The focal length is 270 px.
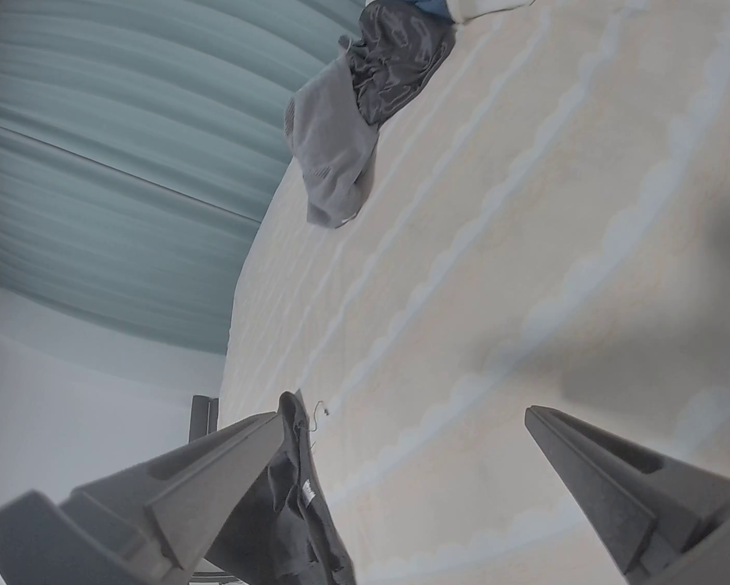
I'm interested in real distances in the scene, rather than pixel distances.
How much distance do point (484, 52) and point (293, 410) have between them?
0.44 meters

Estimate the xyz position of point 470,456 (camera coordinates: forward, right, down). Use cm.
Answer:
(12.1, 5.4, 8.7)

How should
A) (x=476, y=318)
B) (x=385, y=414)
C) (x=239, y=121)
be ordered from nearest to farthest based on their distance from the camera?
(x=476, y=318)
(x=385, y=414)
(x=239, y=121)

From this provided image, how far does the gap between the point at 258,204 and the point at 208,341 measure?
4.965ft

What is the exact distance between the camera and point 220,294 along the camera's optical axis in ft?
6.40

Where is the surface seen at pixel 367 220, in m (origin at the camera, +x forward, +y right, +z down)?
(0.285, 0.002, -0.077)

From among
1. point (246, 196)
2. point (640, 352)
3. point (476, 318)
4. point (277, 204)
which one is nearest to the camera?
point (640, 352)

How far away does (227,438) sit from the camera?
0.07 metres

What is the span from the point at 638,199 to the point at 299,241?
497 millimetres

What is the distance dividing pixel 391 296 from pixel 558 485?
6.59 inches

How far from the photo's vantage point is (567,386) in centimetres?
9.1

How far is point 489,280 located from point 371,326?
11.7 centimetres

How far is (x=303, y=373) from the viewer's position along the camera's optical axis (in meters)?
0.33

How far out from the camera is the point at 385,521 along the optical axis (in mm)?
157

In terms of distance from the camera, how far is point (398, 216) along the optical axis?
0.23m

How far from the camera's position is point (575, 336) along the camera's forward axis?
0.307 ft

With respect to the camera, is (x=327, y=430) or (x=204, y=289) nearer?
(x=327, y=430)

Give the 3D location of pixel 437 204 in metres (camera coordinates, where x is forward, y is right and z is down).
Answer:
(0.193, 0.054, -0.067)

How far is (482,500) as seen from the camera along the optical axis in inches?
4.22

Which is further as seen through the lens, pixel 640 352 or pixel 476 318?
pixel 476 318

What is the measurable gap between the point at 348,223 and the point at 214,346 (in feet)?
8.49

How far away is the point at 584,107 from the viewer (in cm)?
10.0

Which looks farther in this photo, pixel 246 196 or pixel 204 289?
pixel 204 289
